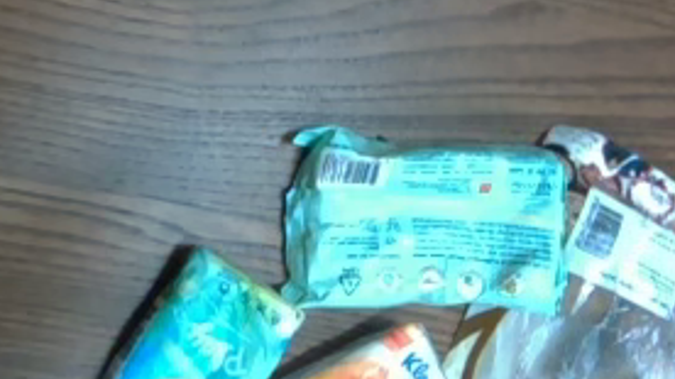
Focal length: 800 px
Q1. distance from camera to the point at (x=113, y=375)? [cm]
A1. 31

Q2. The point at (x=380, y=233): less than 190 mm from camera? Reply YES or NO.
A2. NO

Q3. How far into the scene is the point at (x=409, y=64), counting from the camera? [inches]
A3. 15

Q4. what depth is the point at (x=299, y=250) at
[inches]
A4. 13

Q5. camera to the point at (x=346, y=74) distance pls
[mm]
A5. 359

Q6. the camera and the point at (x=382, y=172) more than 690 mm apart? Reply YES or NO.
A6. NO

